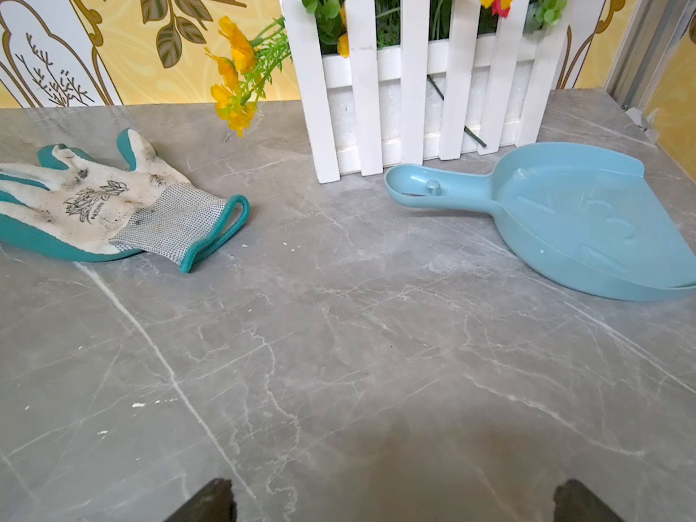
**Is the x-value of the blue dustpan seen at <572, 204> larger than that of the teal glove seen at <74, 208> in the image?**
yes

**If the arm reached for the image centre instead of the teal glove seen at <74, 208>, which way would it be off from the teal glove seen at <74, 208>, left or right?**
right

**Pulling the blue dustpan seen at <572, 204> to centre it in the picture: is the trailing edge its right or left side?**
right

